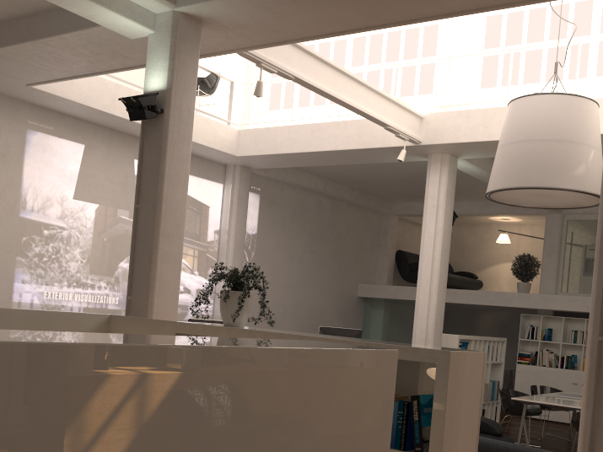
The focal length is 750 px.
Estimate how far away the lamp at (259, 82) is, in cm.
902.6
